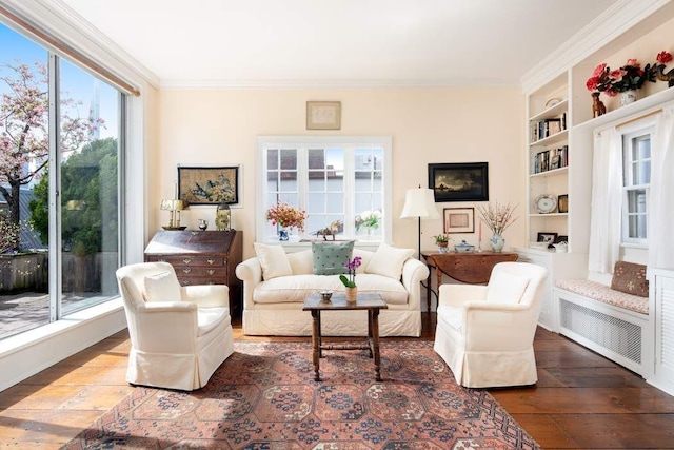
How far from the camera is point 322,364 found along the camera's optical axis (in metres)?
2.79

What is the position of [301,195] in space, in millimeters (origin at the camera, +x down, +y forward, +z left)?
(-376, 4480, 450)

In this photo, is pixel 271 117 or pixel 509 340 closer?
pixel 509 340

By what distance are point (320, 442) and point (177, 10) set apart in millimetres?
3310

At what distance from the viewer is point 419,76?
4250 mm

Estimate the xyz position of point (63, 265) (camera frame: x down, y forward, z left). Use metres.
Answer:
(0.35, 3.12, 2.42)

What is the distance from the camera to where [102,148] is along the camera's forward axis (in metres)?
3.65

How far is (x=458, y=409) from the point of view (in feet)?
6.98

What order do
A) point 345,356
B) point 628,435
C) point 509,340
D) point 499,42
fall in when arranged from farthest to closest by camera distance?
point 499,42
point 345,356
point 509,340
point 628,435

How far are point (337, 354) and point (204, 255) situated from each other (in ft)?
5.98

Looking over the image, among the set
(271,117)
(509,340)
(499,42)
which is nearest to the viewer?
(509,340)

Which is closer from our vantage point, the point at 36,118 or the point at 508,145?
the point at 36,118

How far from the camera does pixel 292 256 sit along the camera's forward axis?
4074 mm

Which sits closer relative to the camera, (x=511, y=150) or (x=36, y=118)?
(x=36, y=118)

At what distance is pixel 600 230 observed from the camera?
329cm

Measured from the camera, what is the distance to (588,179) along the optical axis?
3543 millimetres

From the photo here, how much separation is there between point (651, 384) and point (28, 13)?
5.26 metres

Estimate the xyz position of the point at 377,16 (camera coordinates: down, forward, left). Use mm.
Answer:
(-1763, 2973, -343)

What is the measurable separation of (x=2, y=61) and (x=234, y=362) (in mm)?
2788

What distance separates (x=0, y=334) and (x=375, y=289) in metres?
2.97

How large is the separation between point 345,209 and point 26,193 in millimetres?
3085

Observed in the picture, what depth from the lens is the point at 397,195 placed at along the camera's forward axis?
4.42 meters

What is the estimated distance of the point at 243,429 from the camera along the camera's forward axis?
6.36 feet
